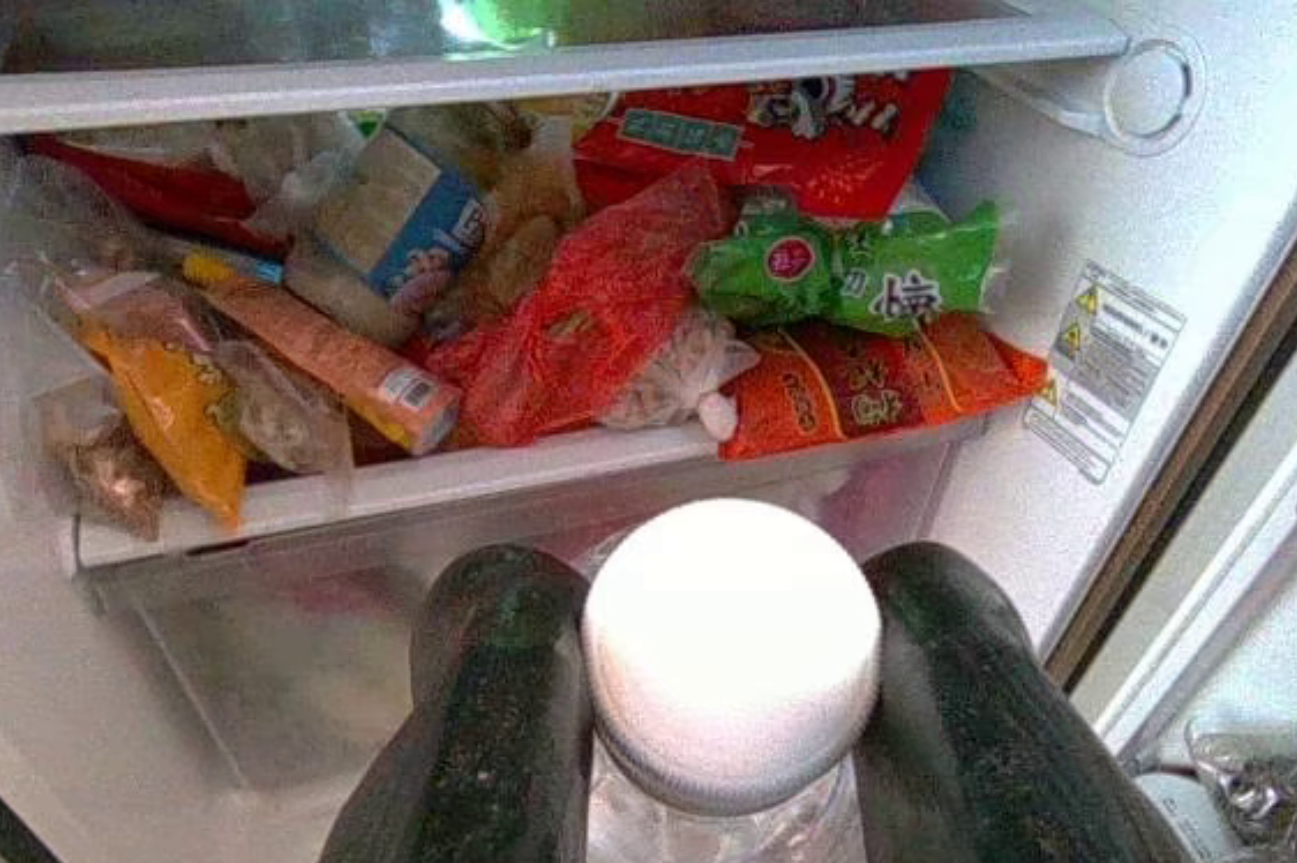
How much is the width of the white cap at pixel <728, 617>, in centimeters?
~2.6 cm.
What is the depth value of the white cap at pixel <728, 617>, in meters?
~0.084 m.
